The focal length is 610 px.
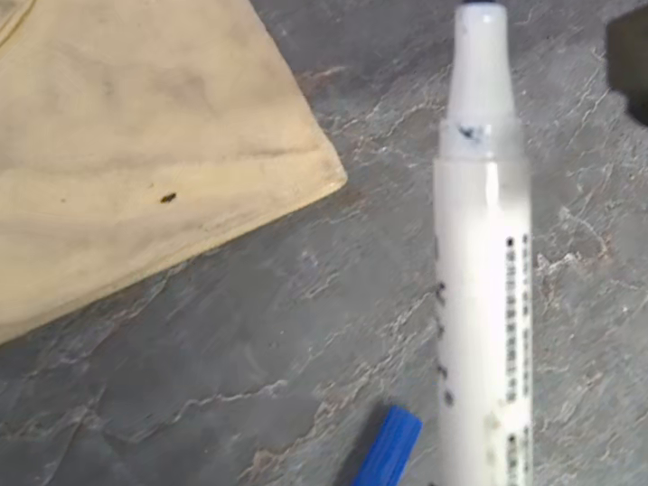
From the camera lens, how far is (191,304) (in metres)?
0.224

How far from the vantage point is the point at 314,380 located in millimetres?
220

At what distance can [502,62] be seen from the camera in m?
0.076

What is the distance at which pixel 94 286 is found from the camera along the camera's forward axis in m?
0.216

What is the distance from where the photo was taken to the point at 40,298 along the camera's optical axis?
21.3 centimetres

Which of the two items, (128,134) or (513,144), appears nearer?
(513,144)

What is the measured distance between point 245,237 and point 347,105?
0.066m

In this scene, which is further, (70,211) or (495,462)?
(70,211)

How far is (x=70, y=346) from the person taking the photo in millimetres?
217

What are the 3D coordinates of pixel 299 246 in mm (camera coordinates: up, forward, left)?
(0, 233, 6)

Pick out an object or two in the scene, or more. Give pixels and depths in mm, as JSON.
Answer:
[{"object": "glove", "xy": [16, 38], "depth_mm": 240}, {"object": "uncapped pen", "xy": [486, 273], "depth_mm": 77}, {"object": "blue cap", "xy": [380, 467], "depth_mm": 202}]

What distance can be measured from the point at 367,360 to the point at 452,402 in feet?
0.469

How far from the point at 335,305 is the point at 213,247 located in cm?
4.6

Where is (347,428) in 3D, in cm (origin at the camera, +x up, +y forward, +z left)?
(-5.8, 21.6, -1.0)

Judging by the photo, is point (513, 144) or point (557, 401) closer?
point (513, 144)

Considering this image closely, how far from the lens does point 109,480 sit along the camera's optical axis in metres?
0.207

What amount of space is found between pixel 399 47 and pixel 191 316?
0.134 metres

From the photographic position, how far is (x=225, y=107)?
9.46 inches
